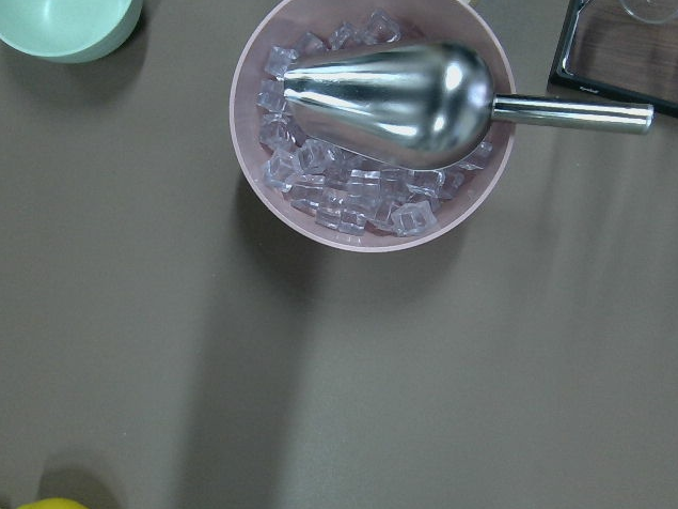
How far off is the surface at (377, 191) from whoever took this picture? In centimetres, please.
About 37.4 cm
What depth would a depth sensor at the camera report for the surface at (254, 247)? In centimetres, please.
About 43.0 cm
Distance of the surface at (67, 411) from the lens? In centimetres, please.
About 42.6 cm
